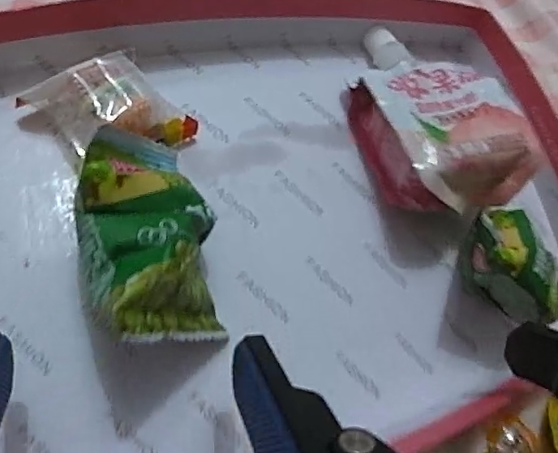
Prompt: What distance separates the surface at (318, 420) from the surface at (496, 258) (centimeters)?
Response: They're about 11.8 centimetres apart.

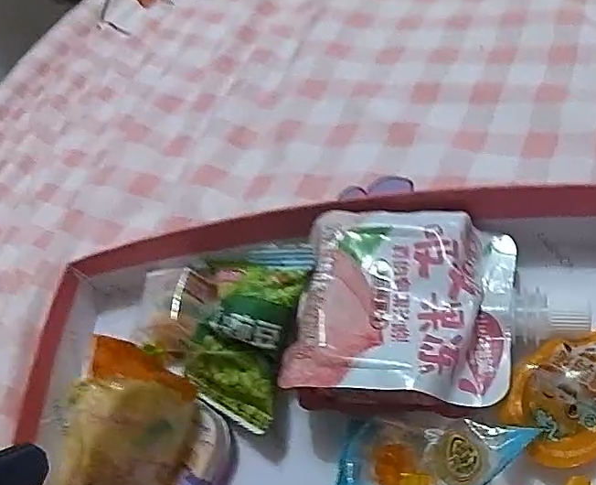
Prompt: What distance separates the surface at (535, 133) from the surface at (327, 73) (centimeters)?
Response: They're about 14.0 centimetres apart.

